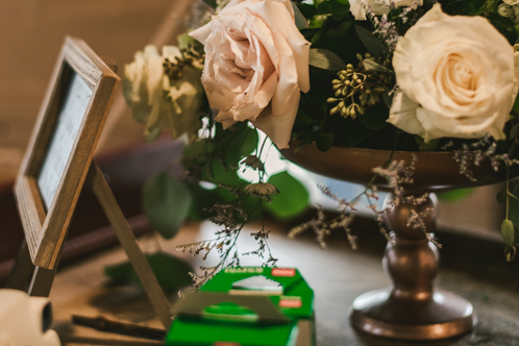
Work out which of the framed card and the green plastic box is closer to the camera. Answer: green plastic box
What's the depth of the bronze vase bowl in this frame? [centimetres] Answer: 68.9
